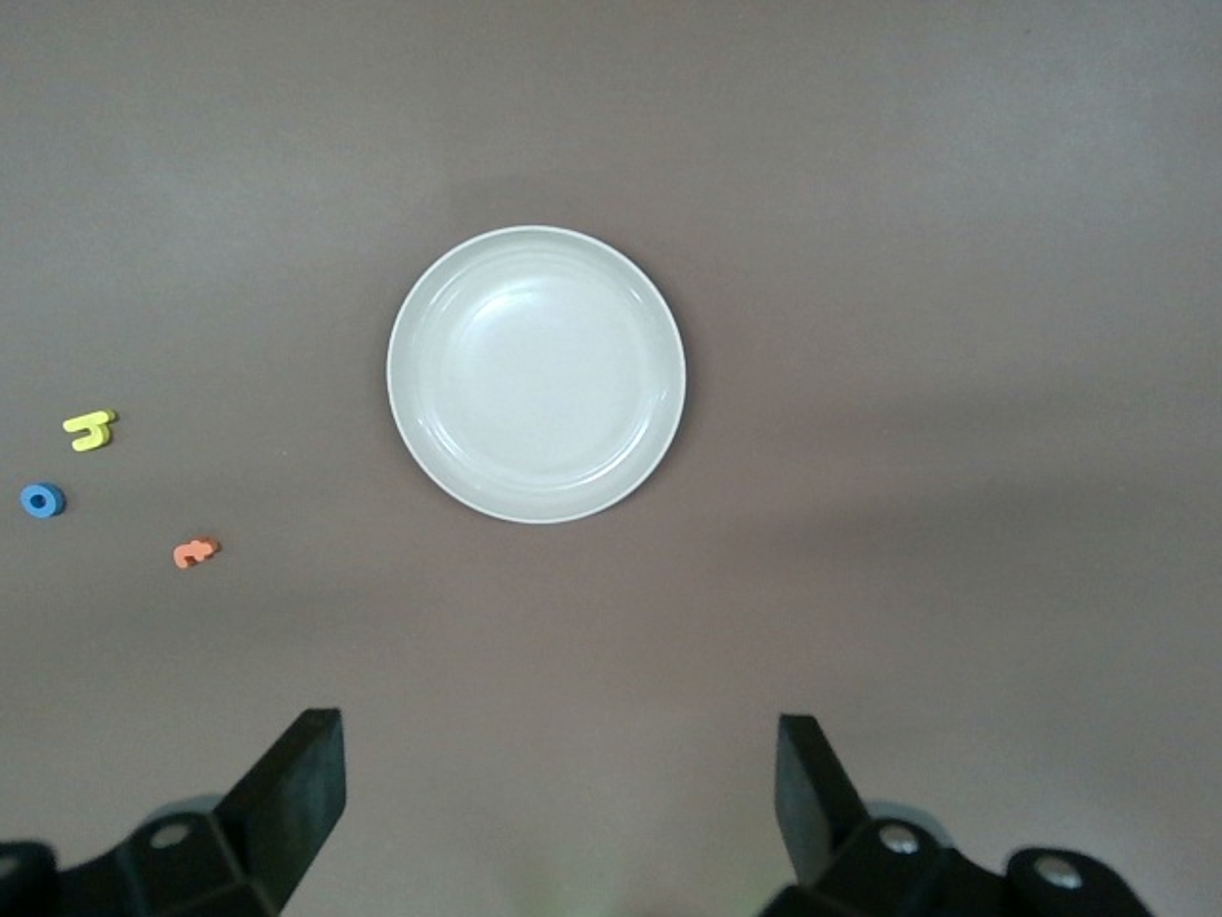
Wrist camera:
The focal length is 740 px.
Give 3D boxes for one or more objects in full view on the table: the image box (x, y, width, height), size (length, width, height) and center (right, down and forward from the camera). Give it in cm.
1. white plate: [388, 227, 297, 296]; [19.3, 19.3, 1.9]; [-5.0, -5.4, 50.5] cm

